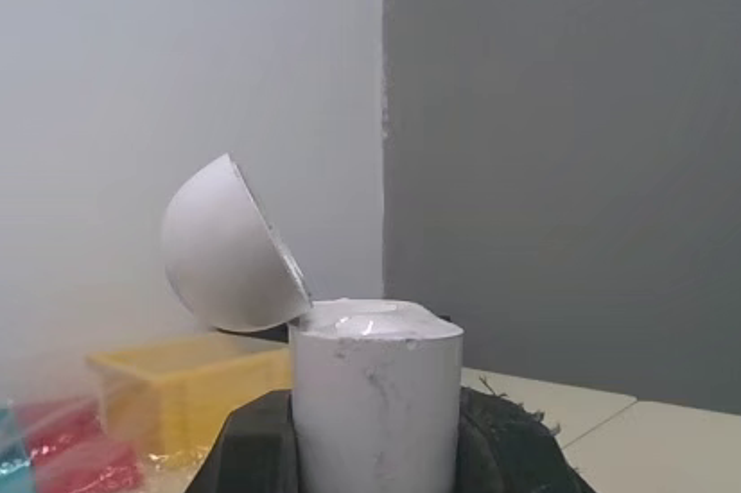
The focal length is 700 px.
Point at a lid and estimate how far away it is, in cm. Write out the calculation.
Position in the image: (230, 269)
Endpoints: (181, 189), (265, 326)
Apparent size = √((265 − 181)² + (326 − 189)²) = 161 px
Real size ≈ 1.9 cm
Distance = focal length × real size / apparent size = 700 × 1.9 / 161 = 8.3 cm
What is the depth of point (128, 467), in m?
0.500
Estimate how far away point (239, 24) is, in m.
0.778
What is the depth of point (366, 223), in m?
0.971
